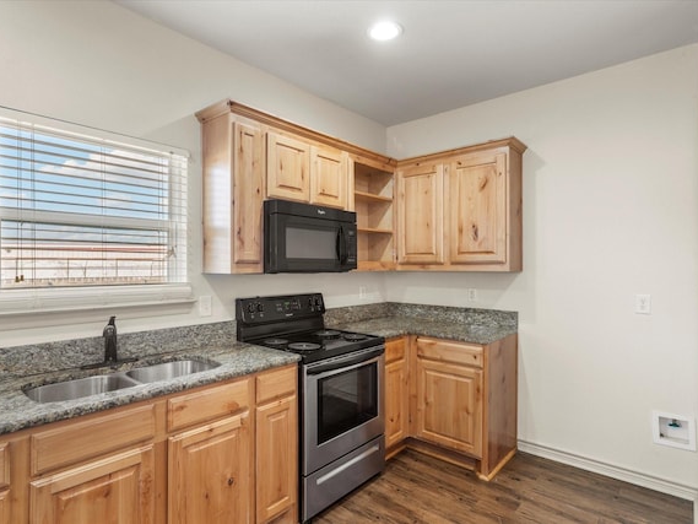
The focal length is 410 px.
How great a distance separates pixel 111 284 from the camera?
2.07 m

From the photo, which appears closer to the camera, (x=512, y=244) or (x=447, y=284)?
(x=512, y=244)

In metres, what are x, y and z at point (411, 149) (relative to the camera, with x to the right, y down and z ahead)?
(0.59, -1.06, 3.83)

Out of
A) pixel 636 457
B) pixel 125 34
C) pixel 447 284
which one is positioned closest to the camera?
pixel 125 34

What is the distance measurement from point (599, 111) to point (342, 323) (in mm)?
2423

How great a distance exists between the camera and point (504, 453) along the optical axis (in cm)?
295

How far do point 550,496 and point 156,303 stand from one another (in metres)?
2.62

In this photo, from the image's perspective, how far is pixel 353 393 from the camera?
2566 mm

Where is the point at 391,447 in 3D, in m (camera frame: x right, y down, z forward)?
(0.31, 1.36, 2.98)

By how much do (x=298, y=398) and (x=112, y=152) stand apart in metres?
1.63

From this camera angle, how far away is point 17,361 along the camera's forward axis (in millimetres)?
1733

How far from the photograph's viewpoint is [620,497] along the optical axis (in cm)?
253

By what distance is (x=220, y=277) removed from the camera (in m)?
2.53

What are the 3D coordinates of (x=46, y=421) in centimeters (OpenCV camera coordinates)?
(-101, 53, 132)

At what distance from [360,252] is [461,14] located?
6.47 ft

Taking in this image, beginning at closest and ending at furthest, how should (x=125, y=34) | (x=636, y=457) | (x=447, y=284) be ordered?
(x=125, y=34), (x=636, y=457), (x=447, y=284)

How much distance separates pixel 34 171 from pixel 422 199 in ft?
8.41

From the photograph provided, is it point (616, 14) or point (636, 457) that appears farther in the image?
point (636, 457)

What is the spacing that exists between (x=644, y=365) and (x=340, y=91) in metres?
2.85

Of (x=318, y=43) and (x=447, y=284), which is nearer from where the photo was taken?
(x=318, y=43)

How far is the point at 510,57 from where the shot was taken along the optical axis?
2638mm

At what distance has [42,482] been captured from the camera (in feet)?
4.39

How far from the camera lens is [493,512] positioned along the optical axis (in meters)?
2.37
